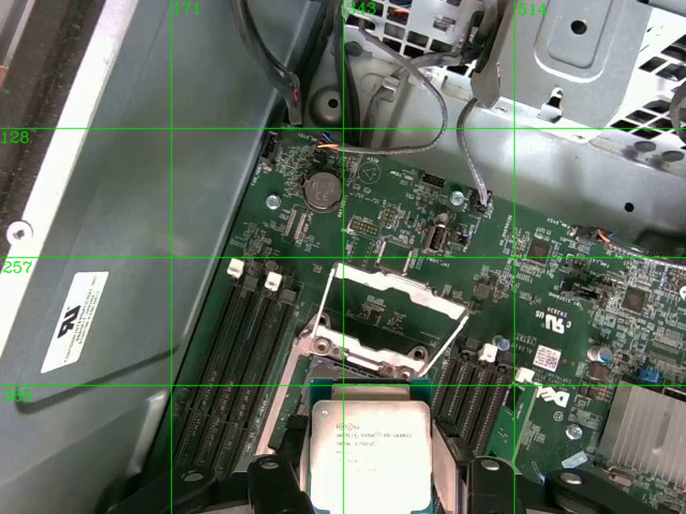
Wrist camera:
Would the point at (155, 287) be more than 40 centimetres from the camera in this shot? No
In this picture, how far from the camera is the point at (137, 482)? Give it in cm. Seen from the camera, the point at (137, 482) lies at a depth of 22.8 centimetres.
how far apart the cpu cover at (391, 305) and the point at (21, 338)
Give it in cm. A string stretched from the cpu cover at (391, 305) to the point at (21, 338) would measure 16.9 centimetres.
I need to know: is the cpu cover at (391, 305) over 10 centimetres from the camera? Yes
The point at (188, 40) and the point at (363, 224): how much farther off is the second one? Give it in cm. The depth of the point at (363, 224) exceeds that of the point at (188, 40) by 10.5 centimetres.
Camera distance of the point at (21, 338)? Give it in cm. Looking through the camera, the point at (21, 338) is about 9.5 centimetres away.
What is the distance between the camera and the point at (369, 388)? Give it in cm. The point at (369, 388) has a depth from the camera of 16.1 centimetres.
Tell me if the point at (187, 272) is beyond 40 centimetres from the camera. No
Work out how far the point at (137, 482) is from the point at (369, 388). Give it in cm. The straight-line distance between the point at (137, 482) and the point at (369, 388) is 15.5 centimetres.
